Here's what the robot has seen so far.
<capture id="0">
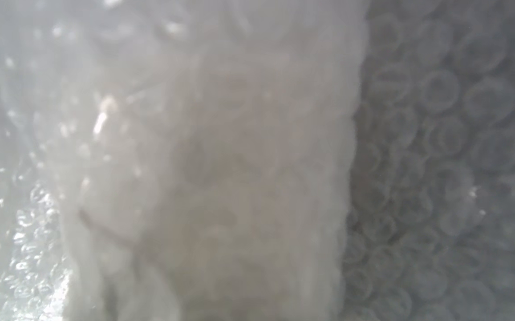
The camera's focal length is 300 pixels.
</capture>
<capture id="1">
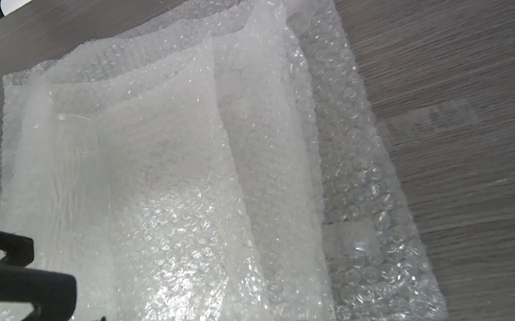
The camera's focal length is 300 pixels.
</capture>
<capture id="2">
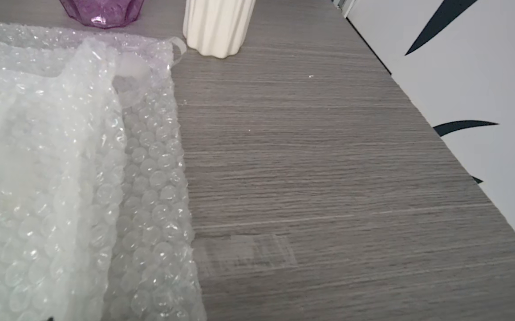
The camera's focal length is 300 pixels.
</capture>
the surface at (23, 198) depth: 12.2 cm.
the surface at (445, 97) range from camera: 38.0 cm.
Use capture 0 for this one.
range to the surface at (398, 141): 9.0 cm.
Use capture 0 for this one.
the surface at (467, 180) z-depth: 8.7 cm.
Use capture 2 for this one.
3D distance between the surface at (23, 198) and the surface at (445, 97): 41.3 cm.
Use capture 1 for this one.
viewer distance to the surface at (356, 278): 20.3 cm.
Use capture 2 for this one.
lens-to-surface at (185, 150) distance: 19.5 cm.
